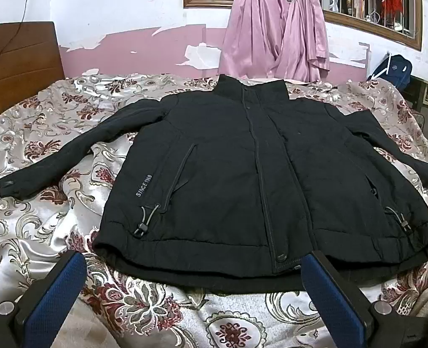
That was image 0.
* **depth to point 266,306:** 26.7cm.
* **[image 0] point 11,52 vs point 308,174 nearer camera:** Point 308,174.
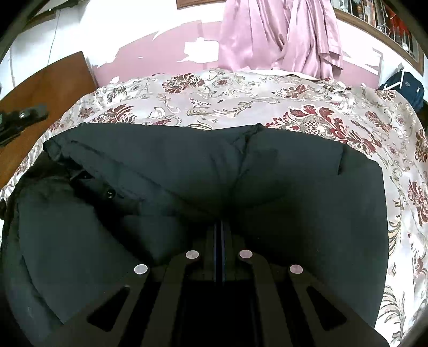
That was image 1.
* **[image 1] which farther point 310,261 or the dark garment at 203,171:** The dark garment at 203,171.
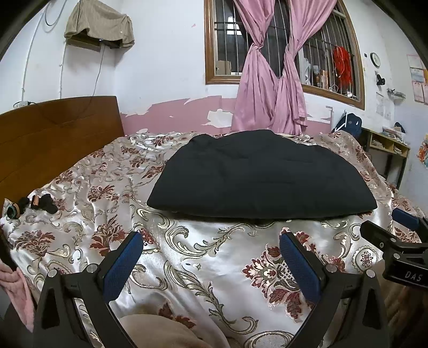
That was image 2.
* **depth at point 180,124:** 136.2cm.
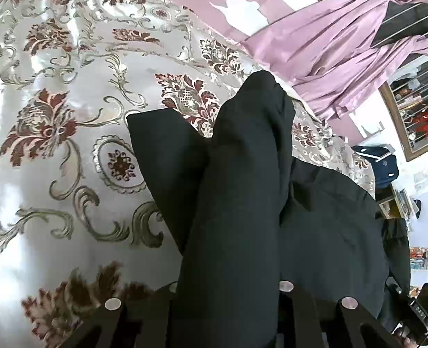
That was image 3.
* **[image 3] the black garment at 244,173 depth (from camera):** 10.0cm.
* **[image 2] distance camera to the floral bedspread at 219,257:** 25.6cm.
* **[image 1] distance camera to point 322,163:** 10.8cm.
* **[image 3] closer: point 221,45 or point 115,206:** Point 115,206.
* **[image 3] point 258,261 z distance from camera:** 8.3cm.
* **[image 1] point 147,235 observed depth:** 10.3cm.
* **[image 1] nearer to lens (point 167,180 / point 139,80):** Point 167,180.
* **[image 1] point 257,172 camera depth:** 12.1cm.
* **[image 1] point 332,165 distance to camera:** 10.5cm.
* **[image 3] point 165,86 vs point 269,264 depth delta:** 24.9cm.
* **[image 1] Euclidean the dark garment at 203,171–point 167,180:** 2.7cm.
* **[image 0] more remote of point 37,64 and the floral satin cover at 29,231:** Point 37,64.
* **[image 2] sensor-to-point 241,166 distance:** 29.6cm.
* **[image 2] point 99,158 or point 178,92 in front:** Point 99,158.
